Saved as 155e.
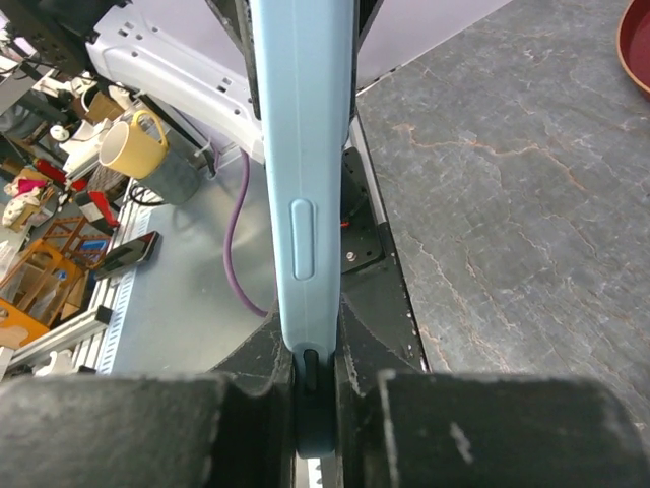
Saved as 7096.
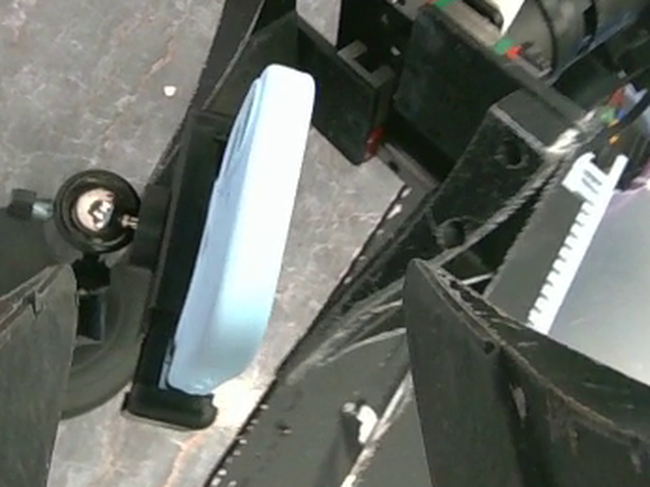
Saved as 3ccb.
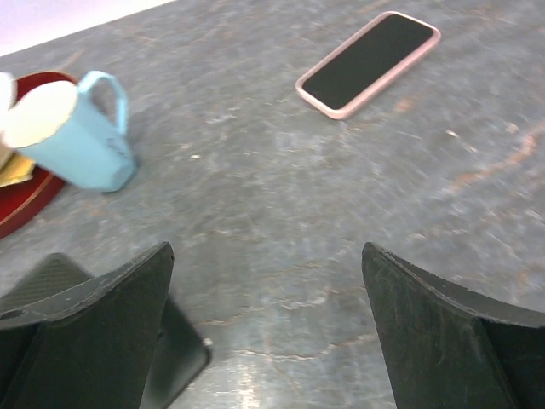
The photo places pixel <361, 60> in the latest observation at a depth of 363 mm.
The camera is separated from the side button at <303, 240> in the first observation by 75 mm.
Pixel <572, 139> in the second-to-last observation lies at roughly 191 mm from the camera.
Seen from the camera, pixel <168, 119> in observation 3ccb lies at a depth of 430 mm.
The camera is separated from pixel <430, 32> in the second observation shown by 214 mm.
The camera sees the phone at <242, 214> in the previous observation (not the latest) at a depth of 157 mm.
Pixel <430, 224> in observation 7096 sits 223 mm from the camera.
